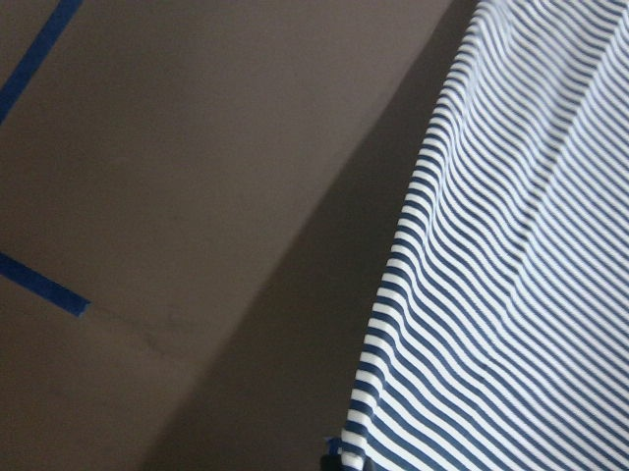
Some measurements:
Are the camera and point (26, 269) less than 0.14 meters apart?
Nope
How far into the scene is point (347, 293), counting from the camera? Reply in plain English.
Point (347, 293) appears at a camera distance of 0.254 meters.
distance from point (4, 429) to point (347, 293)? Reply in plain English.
Point (4, 429) and point (347, 293) are 0.187 meters apart.
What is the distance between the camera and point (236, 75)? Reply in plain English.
Point (236, 75) appears at a camera distance of 0.262 meters.
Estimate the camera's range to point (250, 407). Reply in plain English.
From the viewpoint of this photo, point (250, 407) is 0.242 meters away.
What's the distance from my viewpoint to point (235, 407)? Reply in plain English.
The depth at point (235, 407) is 0.241 meters.
